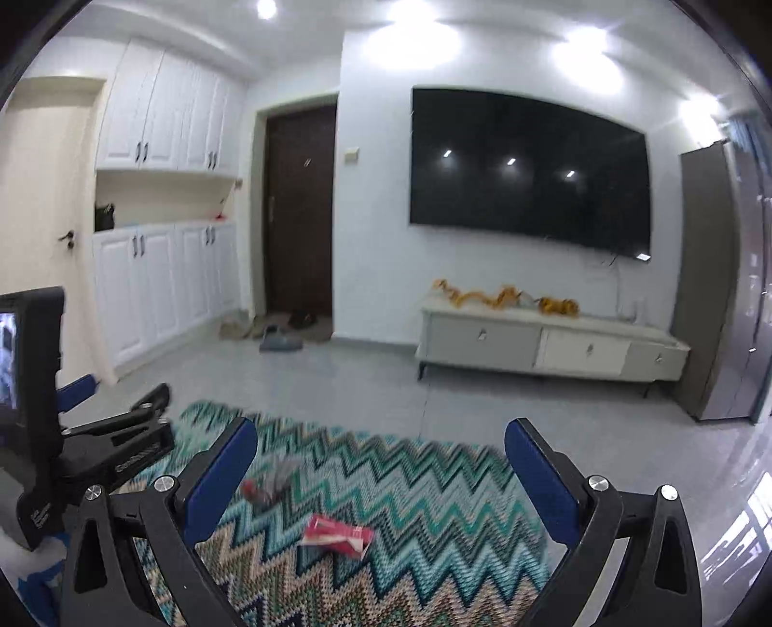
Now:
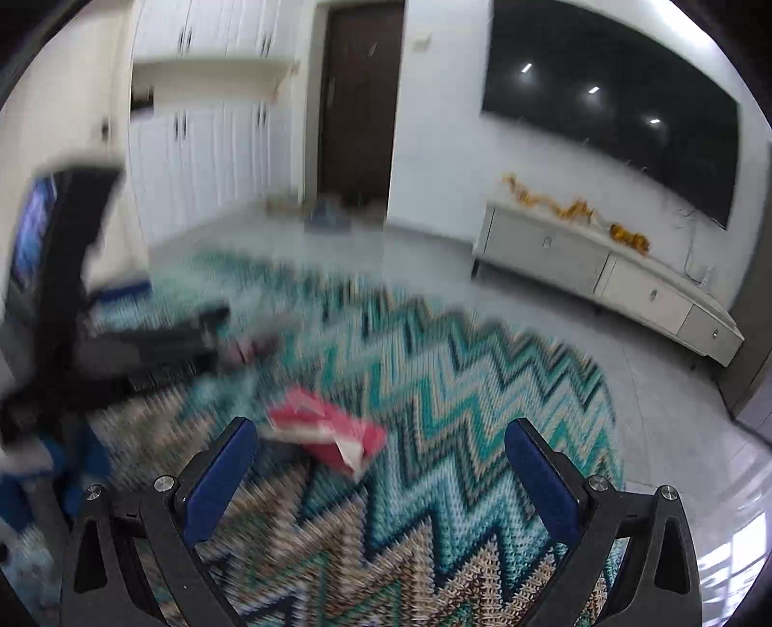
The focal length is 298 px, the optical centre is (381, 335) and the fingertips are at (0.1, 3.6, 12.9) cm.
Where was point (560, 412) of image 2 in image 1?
[485, 496]
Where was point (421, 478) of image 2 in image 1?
[399, 552]
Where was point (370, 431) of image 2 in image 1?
[365, 531]
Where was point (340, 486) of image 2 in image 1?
[355, 564]
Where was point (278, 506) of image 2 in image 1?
[320, 581]
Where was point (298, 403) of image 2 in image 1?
[315, 523]
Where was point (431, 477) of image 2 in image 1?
[405, 551]
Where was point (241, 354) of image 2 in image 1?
[270, 498]
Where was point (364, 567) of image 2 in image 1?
[377, 603]
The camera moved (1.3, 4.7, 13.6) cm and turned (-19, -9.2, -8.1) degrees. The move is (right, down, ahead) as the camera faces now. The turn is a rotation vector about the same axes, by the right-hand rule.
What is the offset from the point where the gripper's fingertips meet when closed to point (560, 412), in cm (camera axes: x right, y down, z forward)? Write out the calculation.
Same point in image 1: (485, 496)
Lens distortion: too large to triangulate
Depth ≈ 20.4 cm
Right of the camera ≈ 14.6 cm
Down from the camera ≈ 6.2 cm
Offset = (right, down, depth) − fingertips = (14.6, 6.2, 20.4) − (0.1, 3.6, 12.9) = (14.5, 2.6, 7.5) cm
Between the fingers? no
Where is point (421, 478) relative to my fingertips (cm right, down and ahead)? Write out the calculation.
Same point in image 1: (399, 552)
Lens distortion: too large to triangulate
Depth ≈ 16.3 cm
Right of the camera ≈ 2.4 cm
Down from the camera ≈ 8.6 cm
Offset = (right, down, depth) − fingertips = (2.4, 8.6, 16.3) − (0.1, 3.6, 12.9) = (2.3, 5.0, 3.4) cm
Between the fingers? no
